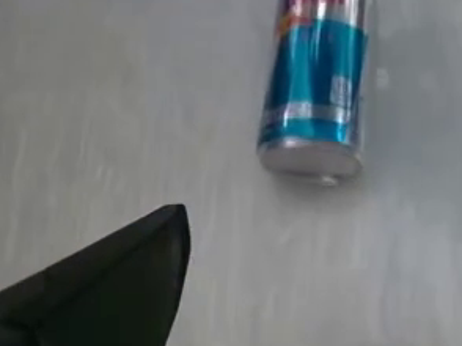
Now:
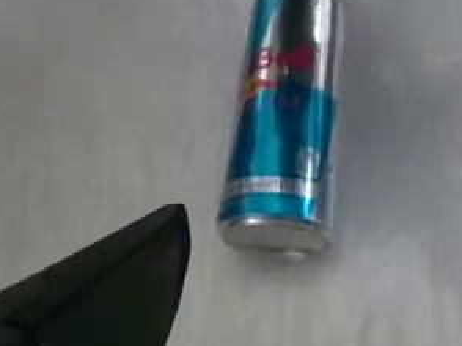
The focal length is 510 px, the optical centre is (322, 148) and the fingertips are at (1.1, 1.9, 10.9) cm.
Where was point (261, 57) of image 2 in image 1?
out of view
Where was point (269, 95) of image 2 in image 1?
[303, 30]
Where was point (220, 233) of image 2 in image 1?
[260, 157]
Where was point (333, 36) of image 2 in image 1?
out of view
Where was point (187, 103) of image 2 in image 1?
[222, 41]
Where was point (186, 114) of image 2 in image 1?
[221, 51]
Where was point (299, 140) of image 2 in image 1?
[332, 71]
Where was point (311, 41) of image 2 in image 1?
out of view
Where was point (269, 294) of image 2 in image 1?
[303, 220]
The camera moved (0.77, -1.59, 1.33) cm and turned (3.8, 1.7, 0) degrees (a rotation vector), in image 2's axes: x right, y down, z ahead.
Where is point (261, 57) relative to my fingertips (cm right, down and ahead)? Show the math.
In image 1: out of view, so can't triangulate
Depth by eye ≈ 23.9 cm
Right of the camera = (x − centre x) × depth ÷ focal length = (261 − 322) × 23.9 ÷ 510 = -2.9 cm
Down from the camera = (y − centre y) × depth ÷ focal length = (57 − 148) × 23.9 ÷ 510 = -4.3 cm
Offset = (right, down, depth) − fingertips = (-2.9, -4.3, 23.9) − (1.1, 1.9, 10.9) = (-4.0, -6.2, 13.0) cm
Is that point where the fingertips would close? no
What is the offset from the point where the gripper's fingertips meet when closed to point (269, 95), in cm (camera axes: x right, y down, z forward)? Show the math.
In image 1: (303, 30)
Lens distortion: small
Corrected for the turn = (303, 30) rotated by (-3.8, -1.7, 0) degrees = (288, 65)
Shift in y = 65 − 95 = -30 px
Pixels from centre = 65 − 148 = -83 px
Depth = (focal length × move down − pixels from centre × move ahead) ÷ shift = (510 × (-1.59) − (-83) × 1.33) ÷ (-30) = (-810.9 − (-110.39)) ÷ (-30) = -700.51 ÷ (-30) = 23.4 cm
Right of the camera = (x − centre x) × depth ÷ focal length = (269 − 322) × 23.4 ÷ 510 = -2.4 cm
Down from the camera = (y − centre y) × depth ÷ focal length = (95 − 148) × 23.4 ÷ 510 = -2.4 cm
Offset = (right, down, depth) − fingertips = (-2.4, -2.4, 23.4) − (1.1, 1.9, 10.9) = (-3.5, -4.3, 12.5) cm
Is that point where the fingertips would close? no
